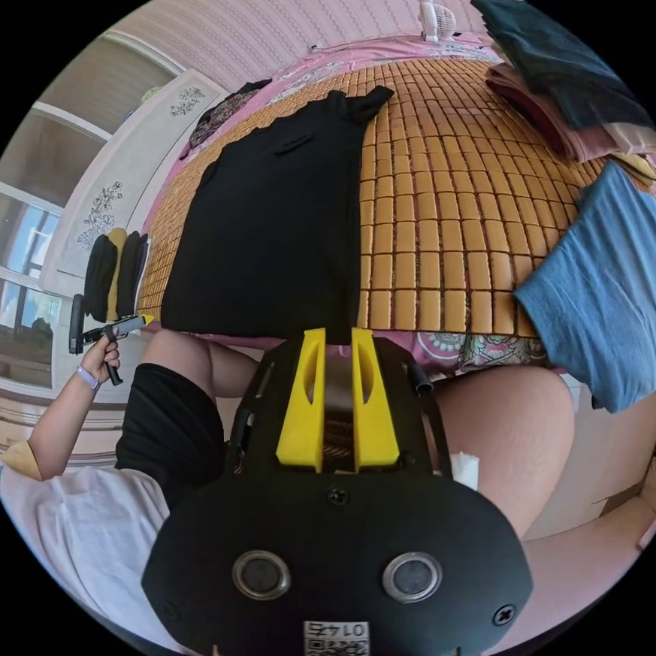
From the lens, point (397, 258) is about 198 mm away.
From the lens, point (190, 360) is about 399 mm away.
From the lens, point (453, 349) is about 186 mm away.
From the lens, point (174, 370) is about 361 mm away.
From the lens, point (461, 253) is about 170 mm away.
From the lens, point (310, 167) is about 276 mm away.
